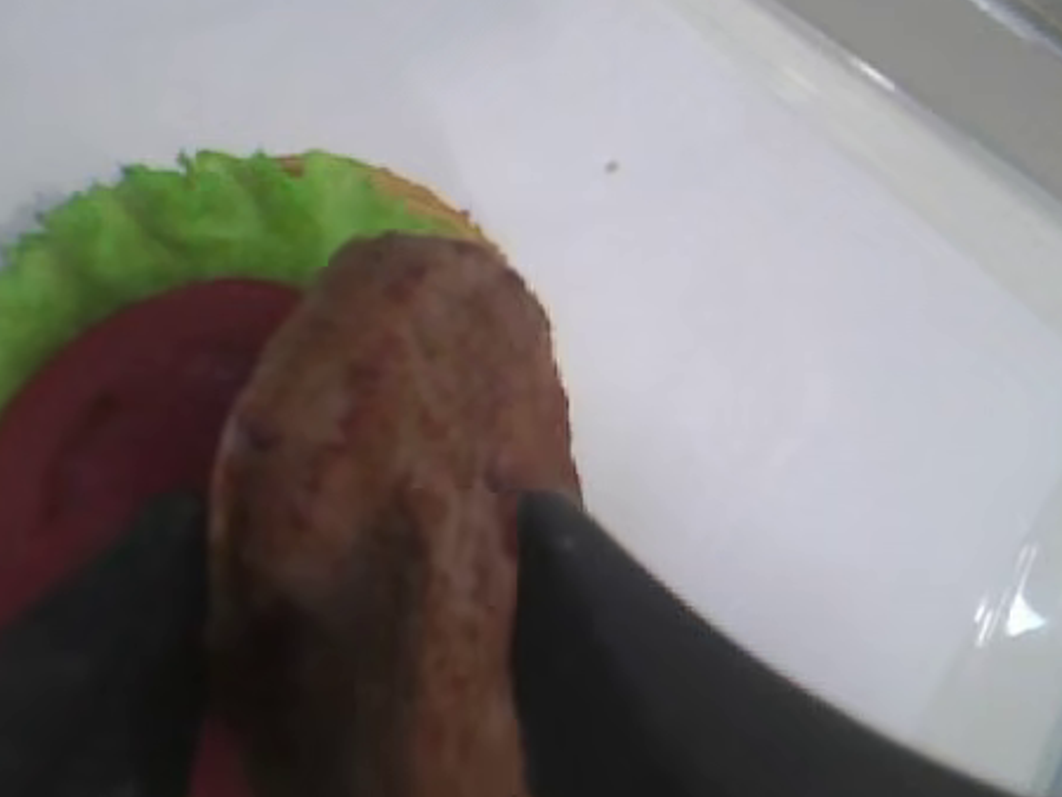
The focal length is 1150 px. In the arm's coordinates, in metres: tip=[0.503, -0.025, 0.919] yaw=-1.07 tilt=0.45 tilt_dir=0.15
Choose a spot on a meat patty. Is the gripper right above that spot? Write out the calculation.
Meat patty: at (378, 604)
Spot straight below the gripper: (368, 579)
Error right in the picture ≈ -0.001 m
Error up in the picture ≈ 0.000 m
Picture right, in the arm's axes = (cos(yaw), sin(yaw)) = (cos(-1.07), sin(-1.07)) = (0.480, -0.877)
Picture up, in the arm's axes = (-sin(yaw), cos(yaw)) = (0.877, 0.480)
Move = error right × picture right + error up × picture up = -0.001 × (0.480, -0.877) + 0.000 × (0.877, 0.480) = (0.000, 0.001) m
New position = tip + move = (0.503, -0.025) + (0.000, 0.001) = (0.503, -0.024) m
Distance to move = √(0.000² + 0.001²) = 0.001 m
Lined up (within 0.02 m)? 0.001 < 0.02, so yes
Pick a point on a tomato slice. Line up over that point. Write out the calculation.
Tomato slice: at (95, 453)
Spot straight below the gripper: (368, 579)
Error right in the picture ≈ -0.032 m
Error up in the picture ≈ 0.010 m
Picture right, in the arm's axes = (cos(yaw), sin(yaw)) = (cos(-1.07), sin(-1.07)) = (0.480, -0.877)
Picture up, in the arm's axes = (-sin(yaw), cos(yaw)) = (0.877, 0.480)
Move = error right × picture right + error up × picture up = -0.032 × (0.480, -0.877) + 0.010 × (0.877, 0.480) = (-0.007, 0.033) m
New position = tip + move = (0.503, -0.025) + (-0.007, 0.033) = (0.496, 0.008) m
Distance to move = √((-0.007)² + 0.033²) = 0.034 m
Lined up before moving (within 0.02 m)? 0.034 ≥ 0.02, so no
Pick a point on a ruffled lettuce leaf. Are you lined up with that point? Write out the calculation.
Ruffled lettuce leaf: at (1, 345)
Spot straight below the gripper: (368, 579)
Error right in the picture ≈ -0.047 m
Error up in the picture ≈ 0.027 m
Picture right, in the arm's axes = (cos(yaw), sin(yaw)) = (cos(-1.07), sin(-1.07)) = (0.480, -0.877)
Picture up, in the arm's axes = (-sin(yaw), cos(yaw)) = (0.877, 0.480)
Move = error right × picture right + error up × picture up = -0.047 × (0.480, -0.877) + 0.027 × (0.877, 0.480) = (0.001, 0.054) m
New position = tip + move = (0.503, -0.025) + (0.001, 0.054) = (0.504, 0.029) m
Distance to move = √(0.001² + 0.054²) = 0.054 m
Lined up (within 0.02 m)? 0.054 ≥ 0.02, so no
